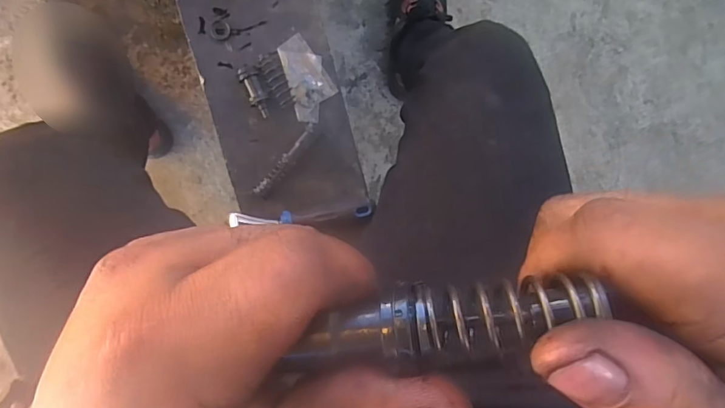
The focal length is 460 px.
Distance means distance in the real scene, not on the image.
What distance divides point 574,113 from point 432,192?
74.7 centimetres

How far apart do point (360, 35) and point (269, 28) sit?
53.0cm

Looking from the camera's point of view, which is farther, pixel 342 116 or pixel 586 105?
pixel 586 105

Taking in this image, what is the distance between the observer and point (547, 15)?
3.319 feet

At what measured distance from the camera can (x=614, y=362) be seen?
9.1 centimetres

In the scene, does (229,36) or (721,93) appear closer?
(229,36)

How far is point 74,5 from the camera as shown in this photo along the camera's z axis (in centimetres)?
84.2

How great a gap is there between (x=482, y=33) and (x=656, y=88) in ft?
2.64

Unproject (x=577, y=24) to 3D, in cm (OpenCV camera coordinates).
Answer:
(48.0, -40.1, 102.5)

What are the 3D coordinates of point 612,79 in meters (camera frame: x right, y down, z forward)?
(0.571, -0.284, 1.044)

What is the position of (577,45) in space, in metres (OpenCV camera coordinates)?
(0.479, -0.353, 1.023)

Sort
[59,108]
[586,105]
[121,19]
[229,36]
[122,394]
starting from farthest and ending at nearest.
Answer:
[586,105] > [121,19] > [59,108] > [229,36] > [122,394]

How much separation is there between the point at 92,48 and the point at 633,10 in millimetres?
1160

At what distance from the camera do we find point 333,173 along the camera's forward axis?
0.48 meters

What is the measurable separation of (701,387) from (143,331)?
0.12 m

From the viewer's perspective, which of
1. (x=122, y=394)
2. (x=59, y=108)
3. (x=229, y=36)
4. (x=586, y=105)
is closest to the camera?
(x=122, y=394)

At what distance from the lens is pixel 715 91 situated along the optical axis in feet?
3.57

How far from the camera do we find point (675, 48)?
107.8 centimetres

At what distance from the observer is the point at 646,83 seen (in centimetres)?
105.8

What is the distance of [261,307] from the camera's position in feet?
0.32

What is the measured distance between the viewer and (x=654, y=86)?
3.487ft

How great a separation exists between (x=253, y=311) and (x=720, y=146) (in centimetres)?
134.3

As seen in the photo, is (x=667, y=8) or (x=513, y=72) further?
(x=667, y=8)
